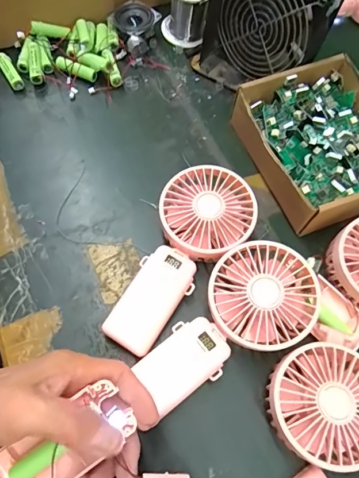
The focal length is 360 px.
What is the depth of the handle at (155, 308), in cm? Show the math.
Edges: (182, 253), (119, 345)
Real span ≈ 10.0 cm
Apparent span = √((182 − 119)² + (345 − 253)²) = 112 px
Distance = focal length × real span ÷ apparent span = 360 × 10.0 ÷ 112 = 32.1 cm
